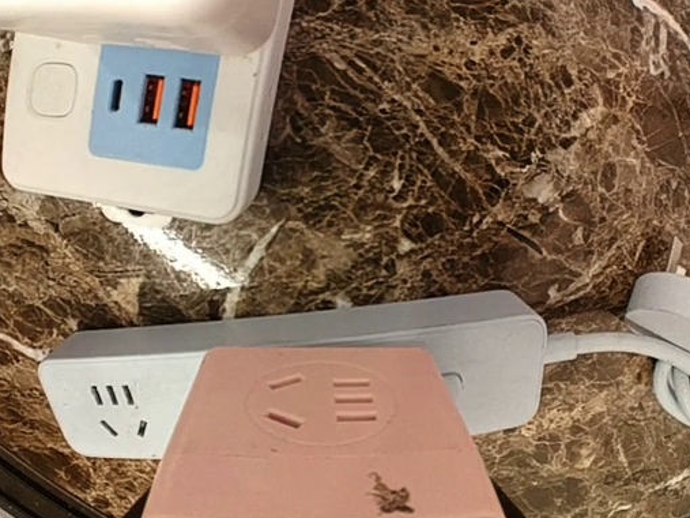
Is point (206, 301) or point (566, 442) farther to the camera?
point (566, 442)

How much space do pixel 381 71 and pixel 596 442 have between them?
187 mm

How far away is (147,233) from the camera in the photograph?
0.493 ft

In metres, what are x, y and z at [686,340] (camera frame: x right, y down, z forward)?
(0.128, 0.030, 0.141)

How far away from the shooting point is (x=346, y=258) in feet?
0.511

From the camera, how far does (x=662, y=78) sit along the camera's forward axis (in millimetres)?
138

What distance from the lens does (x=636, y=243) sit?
15.8 cm

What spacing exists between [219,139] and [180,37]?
4.4 cm

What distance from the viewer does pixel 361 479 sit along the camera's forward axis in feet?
0.232

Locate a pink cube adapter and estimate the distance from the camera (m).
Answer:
(323, 465), 0.073 m

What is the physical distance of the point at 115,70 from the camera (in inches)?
4.15

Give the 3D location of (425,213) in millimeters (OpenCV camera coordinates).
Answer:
(26, -15, 152)

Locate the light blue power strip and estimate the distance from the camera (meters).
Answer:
[472, 342], 0.135 meters

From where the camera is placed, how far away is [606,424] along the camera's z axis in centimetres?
18.5

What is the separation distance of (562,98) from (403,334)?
95 millimetres

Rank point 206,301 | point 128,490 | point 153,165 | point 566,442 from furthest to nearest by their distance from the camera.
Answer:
point 566,442 > point 206,301 > point 153,165 > point 128,490

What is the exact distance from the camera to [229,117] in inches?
4.36

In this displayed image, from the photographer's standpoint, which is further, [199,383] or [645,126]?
[645,126]

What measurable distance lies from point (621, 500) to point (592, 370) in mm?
105
